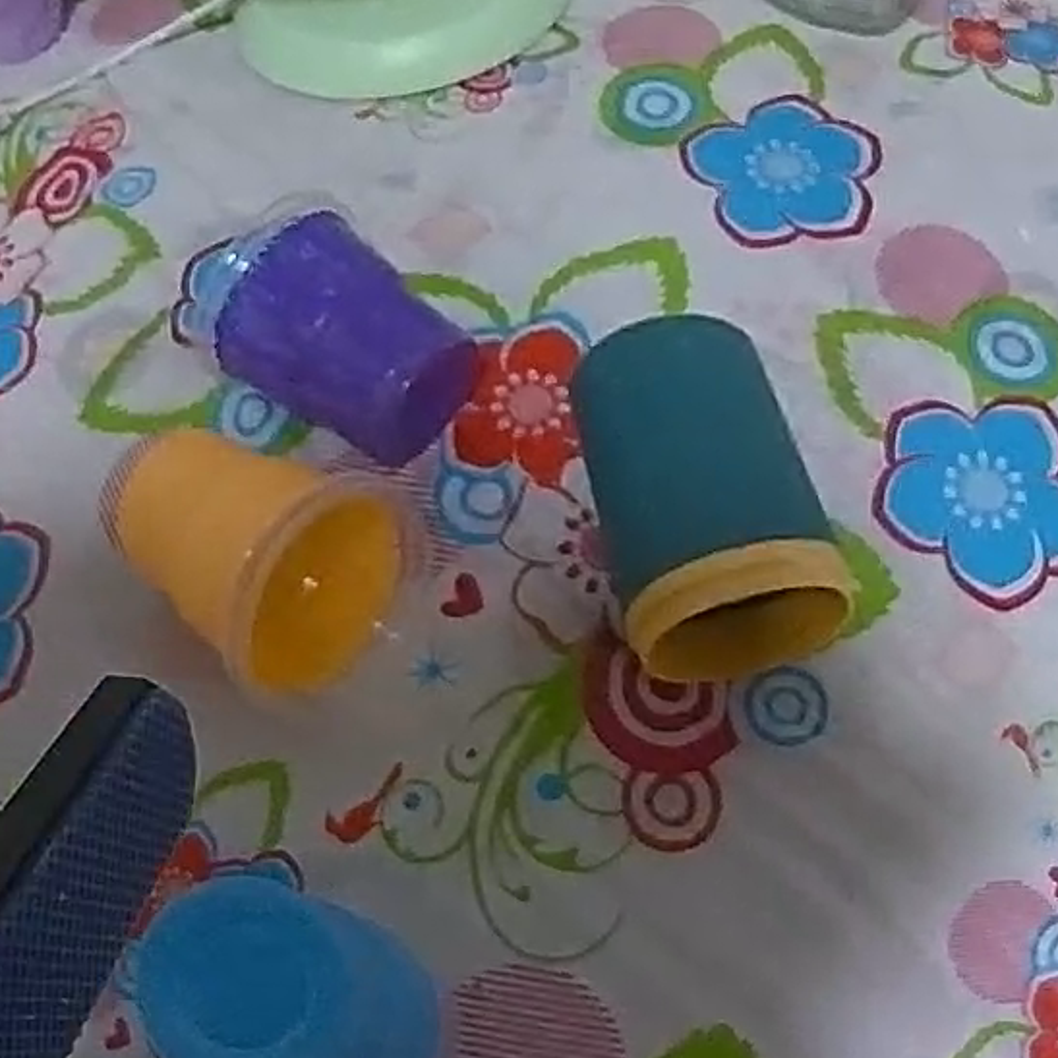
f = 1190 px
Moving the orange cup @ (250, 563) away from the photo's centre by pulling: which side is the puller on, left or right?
Left.

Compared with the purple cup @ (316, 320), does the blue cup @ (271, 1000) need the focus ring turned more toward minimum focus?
Yes.

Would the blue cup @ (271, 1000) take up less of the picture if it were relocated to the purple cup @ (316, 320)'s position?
Yes.

